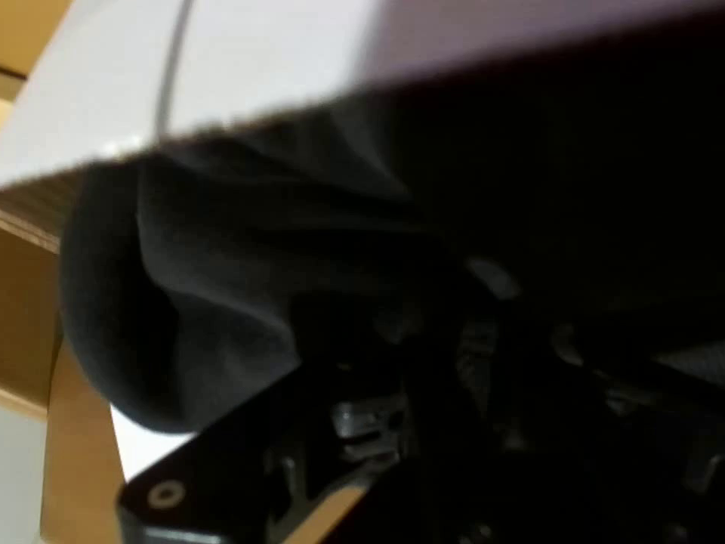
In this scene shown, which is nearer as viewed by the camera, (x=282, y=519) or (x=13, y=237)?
(x=282, y=519)

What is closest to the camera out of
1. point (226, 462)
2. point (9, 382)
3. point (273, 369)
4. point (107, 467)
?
point (226, 462)

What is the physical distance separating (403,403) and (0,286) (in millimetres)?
732

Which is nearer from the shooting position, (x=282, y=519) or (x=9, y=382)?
(x=282, y=519)

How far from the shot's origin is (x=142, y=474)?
85 mm

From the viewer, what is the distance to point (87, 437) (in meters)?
0.635

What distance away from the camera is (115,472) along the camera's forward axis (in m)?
0.596

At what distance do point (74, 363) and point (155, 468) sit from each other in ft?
2.216

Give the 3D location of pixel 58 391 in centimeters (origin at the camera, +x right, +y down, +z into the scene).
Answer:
(-38.4, 15.0, 68.8)

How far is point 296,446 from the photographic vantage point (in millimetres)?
101

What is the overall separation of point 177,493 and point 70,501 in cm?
68.6

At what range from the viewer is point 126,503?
0.261 ft

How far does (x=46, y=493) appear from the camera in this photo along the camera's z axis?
0.678 meters

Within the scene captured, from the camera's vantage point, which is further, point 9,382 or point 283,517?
point 9,382

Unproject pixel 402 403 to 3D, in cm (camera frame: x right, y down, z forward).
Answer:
(0.9, 2.9, 12.1)

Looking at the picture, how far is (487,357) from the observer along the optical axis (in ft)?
0.450

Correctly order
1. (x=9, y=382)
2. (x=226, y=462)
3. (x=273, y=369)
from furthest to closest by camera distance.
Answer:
(x=9, y=382), (x=273, y=369), (x=226, y=462)

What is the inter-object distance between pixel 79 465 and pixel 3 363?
16.8 cm

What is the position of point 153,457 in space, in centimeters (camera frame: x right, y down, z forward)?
(-20.5, 18.2, 53.6)

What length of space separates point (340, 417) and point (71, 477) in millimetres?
667

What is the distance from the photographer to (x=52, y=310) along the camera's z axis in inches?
28.81

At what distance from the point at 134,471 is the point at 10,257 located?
34.2 centimetres

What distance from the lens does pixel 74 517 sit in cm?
63.5
